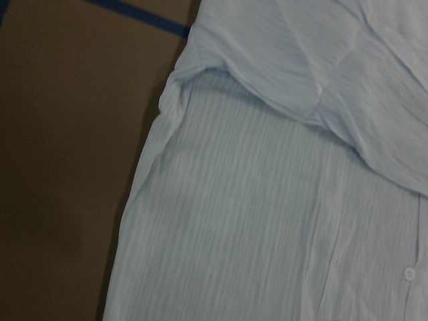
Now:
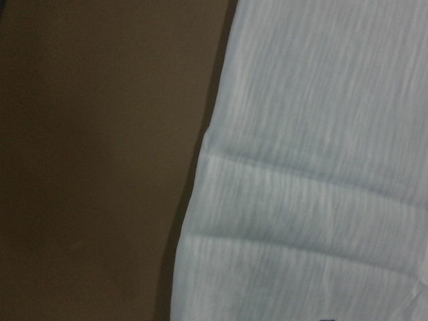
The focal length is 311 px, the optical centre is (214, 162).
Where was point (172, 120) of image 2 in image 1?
out of view
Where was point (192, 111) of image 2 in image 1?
out of view
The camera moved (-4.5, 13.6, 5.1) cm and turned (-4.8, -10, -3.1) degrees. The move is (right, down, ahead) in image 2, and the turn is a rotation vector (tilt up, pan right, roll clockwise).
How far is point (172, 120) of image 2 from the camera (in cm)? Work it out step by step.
Same point in image 1: out of view, so can't triangulate
Depth by eye ≈ 17.2 cm
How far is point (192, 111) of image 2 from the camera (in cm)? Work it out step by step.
Same point in image 1: out of view, so can't triangulate
Depth by eye ≈ 17.3 cm
